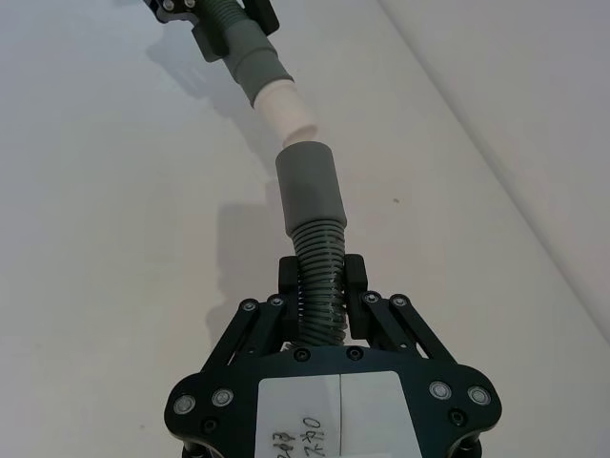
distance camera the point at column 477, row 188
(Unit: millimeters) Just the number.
392
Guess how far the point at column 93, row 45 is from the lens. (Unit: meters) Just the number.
0.302
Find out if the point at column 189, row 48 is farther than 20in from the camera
no
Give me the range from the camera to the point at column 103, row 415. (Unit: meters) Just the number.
0.206
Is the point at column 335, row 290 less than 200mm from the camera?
yes
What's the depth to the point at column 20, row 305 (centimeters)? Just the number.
21.4
